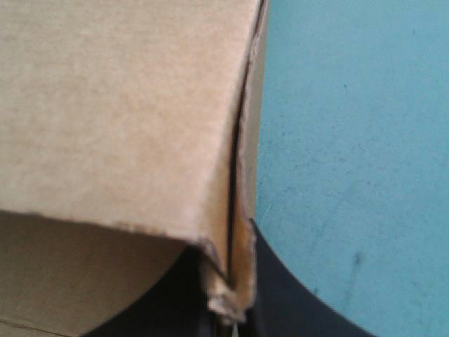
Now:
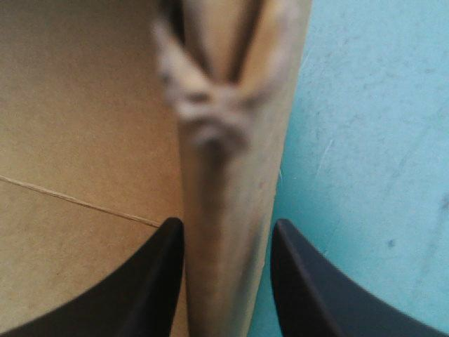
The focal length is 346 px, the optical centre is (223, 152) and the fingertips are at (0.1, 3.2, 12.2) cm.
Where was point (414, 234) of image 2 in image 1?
[333, 283]
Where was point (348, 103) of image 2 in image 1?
[283, 178]
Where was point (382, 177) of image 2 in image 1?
[308, 235]
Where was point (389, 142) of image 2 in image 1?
[313, 209]
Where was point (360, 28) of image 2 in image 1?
[293, 126]
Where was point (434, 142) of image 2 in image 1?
[347, 211]
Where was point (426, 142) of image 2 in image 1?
[341, 211]
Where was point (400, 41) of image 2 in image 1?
[322, 137]
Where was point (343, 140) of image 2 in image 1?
[279, 205]
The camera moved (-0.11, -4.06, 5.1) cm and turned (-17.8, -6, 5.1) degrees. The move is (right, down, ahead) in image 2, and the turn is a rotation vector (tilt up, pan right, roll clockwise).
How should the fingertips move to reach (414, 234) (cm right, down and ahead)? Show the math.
Same point in image 1: (333, 283)
Lens distortion: small
Corrected for the turn = (333, 283) rotated by (17.8, 6, -5.1) degrees = (373, 161)
Parallax in y = 161 - 234 = -73 px
Pixels from centre = 161 - 152 = 9 px
Depth = (focal length · move down - pixels from centre · move ahead) / parallax = (346 · (-4.06) - 9 · 5.1) / (-73) = (-1404.76 - 45.9) / (-73) = -1450.66 / (-73) = 19.9 cm
Right of the camera ≈ 10.8 cm
Down from the camera ≈ 4.7 cm
Offset = (right, down, depth) - fingertips = (10.8, 4.7, 19.9) - (0.1, 3.2, 12.2) = (10.7, 1.5, 7.7) cm
Between the fingers? no
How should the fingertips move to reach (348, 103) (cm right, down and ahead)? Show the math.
Same point in image 1: (283, 178)
Lens distortion: small
Corrected for the turn = (283, 178) rotated by (17.8, 6, -5.1) degrees = (321, 61)
Parallax in y = 61 - 103 = -42 px
Pixels from centre = 61 - 152 = -91 px
Depth = (focal length · move down - pixels from centre · move ahead) / parallax = (346 · (-4.06) - (-91) · 5.1) / (-42) = (-1404.76 - (-464.1)) / (-42) = -940.66 / (-42) = 22.4 cm
Right of the camera = (x - centre x) · depth / focal length = (348 - 223) · 22.4 / 346 = 8.1 cm
Down from the camera = (y - centre y) · depth / focal length = (103 - 152) · 22.4 / 346 = -3.2 cm
Offset = (right, down, depth) - fingertips = (8.1, -3.2, 22.4) - (0.1, 3.2, 12.2) = (8.0, -6.4, 10.2) cm
Between the fingers? no
